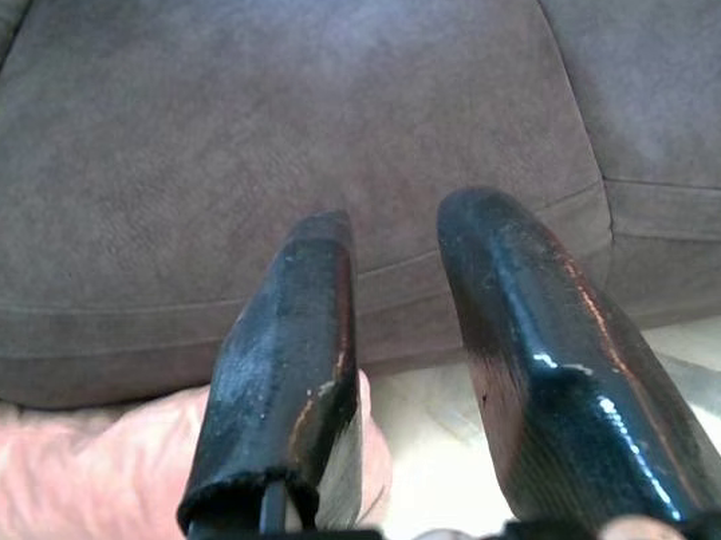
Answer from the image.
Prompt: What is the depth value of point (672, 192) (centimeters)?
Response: about 39.9cm

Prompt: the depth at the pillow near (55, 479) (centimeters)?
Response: about 41.9cm

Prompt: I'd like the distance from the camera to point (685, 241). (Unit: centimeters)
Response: about 41.9cm

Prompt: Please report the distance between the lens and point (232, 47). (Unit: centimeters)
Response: about 41.3cm

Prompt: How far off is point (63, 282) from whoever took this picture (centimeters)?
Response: about 36.8cm

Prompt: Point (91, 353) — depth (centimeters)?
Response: about 39.6cm

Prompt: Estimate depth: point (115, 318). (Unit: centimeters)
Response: about 38.1cm

